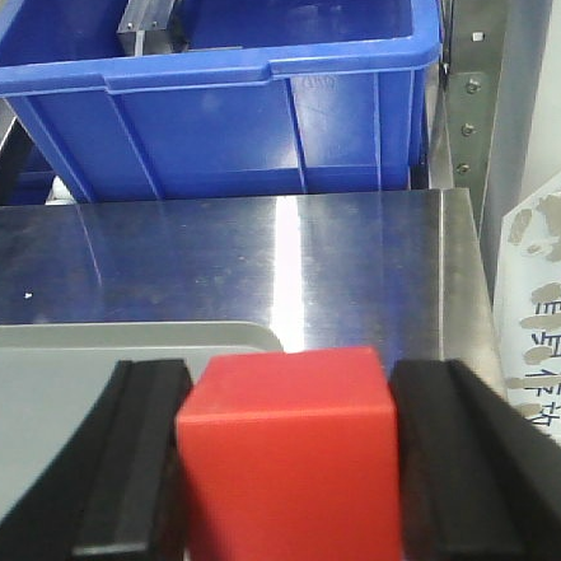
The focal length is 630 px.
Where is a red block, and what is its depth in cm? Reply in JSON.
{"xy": [289, 439], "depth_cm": 9.7}
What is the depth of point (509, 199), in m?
0.822
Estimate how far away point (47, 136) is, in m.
0.525
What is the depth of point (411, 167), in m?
0.562
